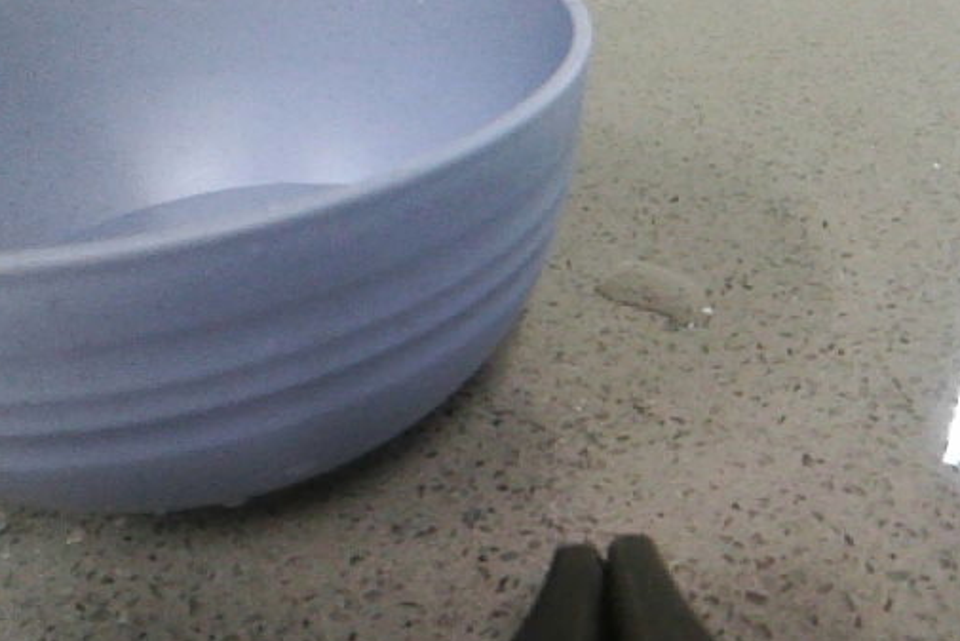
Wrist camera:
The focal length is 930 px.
Q: Check: the light blue bowl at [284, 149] lies to the left of the end effector? Answer yes or no.
A: Yes.
Q: How far should the end effector advance along its axis to be level with the light blue bowl?
A: Roughly 5.7 in.
Q: How far is the light blue bowl displaced vertically from the end effector's aim, in the end effector frame?
A: I'd say 1.5 in up.
